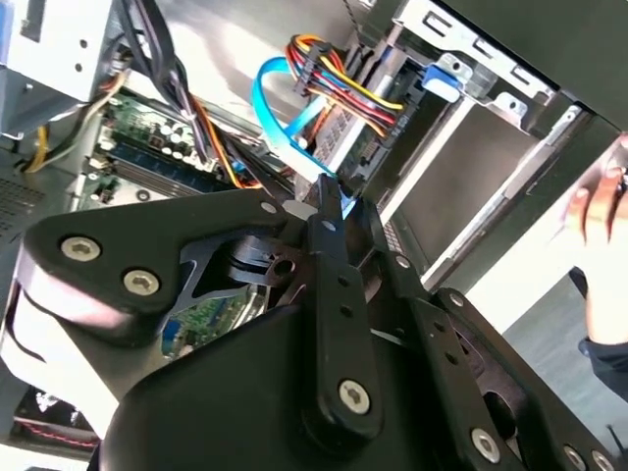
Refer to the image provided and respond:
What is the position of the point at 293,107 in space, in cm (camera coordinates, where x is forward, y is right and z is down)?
(33.3, -1.6, -10.8)

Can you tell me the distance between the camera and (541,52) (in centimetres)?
15.7

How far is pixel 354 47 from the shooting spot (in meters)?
0.269

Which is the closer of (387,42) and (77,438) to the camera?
(387,42)

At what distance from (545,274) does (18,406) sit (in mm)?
536

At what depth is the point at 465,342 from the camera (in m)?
0.106

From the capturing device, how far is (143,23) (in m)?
0.185

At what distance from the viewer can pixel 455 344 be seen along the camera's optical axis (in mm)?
90

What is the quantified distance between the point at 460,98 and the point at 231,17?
198mm

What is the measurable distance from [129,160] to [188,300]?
252 millimetres

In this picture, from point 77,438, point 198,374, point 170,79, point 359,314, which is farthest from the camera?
point 77,438

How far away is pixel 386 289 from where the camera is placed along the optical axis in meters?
0.111

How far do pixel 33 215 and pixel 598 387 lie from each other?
8.482ft

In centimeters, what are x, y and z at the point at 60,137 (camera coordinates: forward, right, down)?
(32.0, -21.0, -8.0)

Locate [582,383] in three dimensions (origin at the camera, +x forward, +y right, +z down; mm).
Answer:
(2010, 1411, 784)

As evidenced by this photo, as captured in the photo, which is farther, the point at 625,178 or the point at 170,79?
the point at 625,178

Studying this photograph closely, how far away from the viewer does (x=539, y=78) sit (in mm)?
166

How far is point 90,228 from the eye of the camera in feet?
0.244

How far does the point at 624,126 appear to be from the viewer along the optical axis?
0.576ft

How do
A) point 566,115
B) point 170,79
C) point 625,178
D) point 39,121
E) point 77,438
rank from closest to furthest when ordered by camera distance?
point 566,115
point 39,121
point 170,79
point 77,438
point 625,178

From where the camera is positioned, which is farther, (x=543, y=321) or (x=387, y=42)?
(x=543, y=321)

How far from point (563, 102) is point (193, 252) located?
17.6cm

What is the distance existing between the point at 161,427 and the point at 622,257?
0.476 meters
